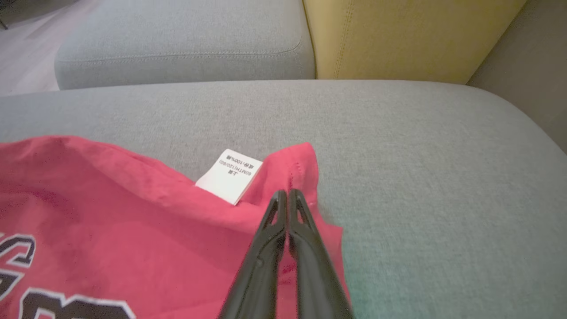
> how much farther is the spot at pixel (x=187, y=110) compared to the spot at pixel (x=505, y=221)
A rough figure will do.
By about 82 mm.
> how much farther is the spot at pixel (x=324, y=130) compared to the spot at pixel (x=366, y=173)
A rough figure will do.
By about 37 mm.
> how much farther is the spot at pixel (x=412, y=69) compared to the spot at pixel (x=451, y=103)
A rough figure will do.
By about 112 mm.
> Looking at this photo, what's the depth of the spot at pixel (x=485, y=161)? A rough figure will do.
Approximately 243 mm.
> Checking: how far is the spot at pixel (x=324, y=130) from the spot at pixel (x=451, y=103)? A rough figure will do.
Estimated: 193 mm.
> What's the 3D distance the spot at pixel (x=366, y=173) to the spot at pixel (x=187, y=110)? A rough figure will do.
Around 232 mm, point to point.
